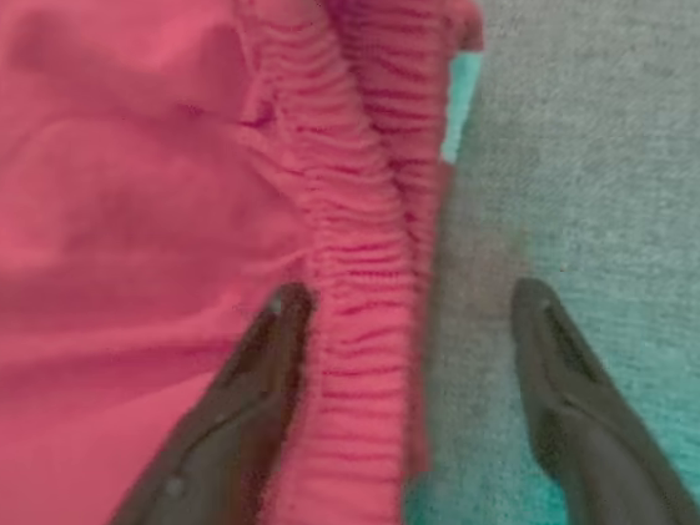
- Tell me the distance from the camera to the spot at (35,84). Use meters. Tell me briefly.
- Roughly 0.110 m.
- Has the gathered elastic waistband at (351,277) got more than 0.04 m of space between it and the camera? (Y/N)
- Y
- Estimate the distance from the camera to the spot at (286,455). Use meters. Tell me briefly.
- About 0.090 m.
- What's the length of the vector from the spot at (599,196) to the gathered elastic waistband at (351,277) (meters)? Tell me briefly.
- Straight line: 0.044 m.
- From this vantage point, how far off is the spot at (684,231) (meters)? Answer in a sentence.
- I'd estimate 0.095 m.
- Quick one: depth of the spot at (477,207) (meters)? Tell me briefly.
- 0.104 m from the camera.
